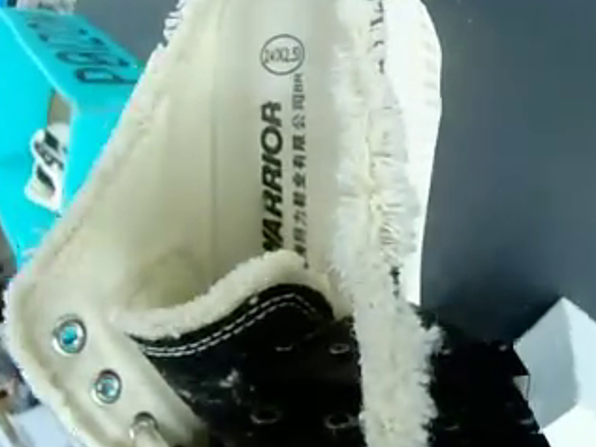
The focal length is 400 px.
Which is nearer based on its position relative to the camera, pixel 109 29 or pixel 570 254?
pixel 570 254

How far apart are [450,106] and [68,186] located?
0.334 meters

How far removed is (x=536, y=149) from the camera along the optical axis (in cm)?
25.4

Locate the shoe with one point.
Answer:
[286,216]

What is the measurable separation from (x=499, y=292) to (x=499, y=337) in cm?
4.5

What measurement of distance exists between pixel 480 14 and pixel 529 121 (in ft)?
0.303

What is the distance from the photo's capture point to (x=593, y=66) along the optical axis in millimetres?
213

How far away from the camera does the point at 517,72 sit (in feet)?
0.805

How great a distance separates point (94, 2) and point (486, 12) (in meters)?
0.567

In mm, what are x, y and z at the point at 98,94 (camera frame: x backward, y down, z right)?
(-314, -105, -186)

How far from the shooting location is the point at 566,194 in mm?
249

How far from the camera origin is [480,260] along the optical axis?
11.76 inches

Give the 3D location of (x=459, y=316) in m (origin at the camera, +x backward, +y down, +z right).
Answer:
(-0.320, 0.085, 0.136)

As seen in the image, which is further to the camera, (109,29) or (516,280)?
(109,29)

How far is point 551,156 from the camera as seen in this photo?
248 millimetres

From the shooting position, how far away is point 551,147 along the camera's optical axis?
0.247 metres

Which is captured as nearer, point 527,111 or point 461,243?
point 527,111

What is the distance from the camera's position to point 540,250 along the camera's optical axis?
27.1 centimetres
